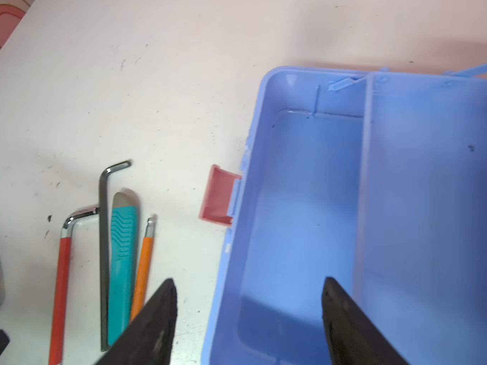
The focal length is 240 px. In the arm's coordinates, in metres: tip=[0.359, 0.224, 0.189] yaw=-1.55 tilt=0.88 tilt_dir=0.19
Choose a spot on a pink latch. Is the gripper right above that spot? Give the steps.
Pink latch: pixel (217, 197)
Where the gripper would land: (275, 272)
Offset right in the picture ~ -0.046 m
Offset up in the picture ~ 0.062 m
Picture right, in the arm's axes = (cos(yaw), sin(yaw)) = (cos(-1.55), sin(-1.55)) = (0.021, -1.000)
Picture up, in the arm's axes = (-sin(yaw), cos(yaw)) = (1.000, 0.021)
Move = offset right * picture right + offset up * picture up = -0.046 * (0.021, -1.000) + 0.062 * (1.000, 0.021) = (0.061, 0.047) m
Goal = tip + move = (0.359, 0.224) + (0.061, 0.047) = (0.420, 0.271) m
Length of the move = sqrt(0.061**2 + 0.047**2) = 0.077 m
Lined up (within 0.02 m)? 0.077 >= 0.02, so no
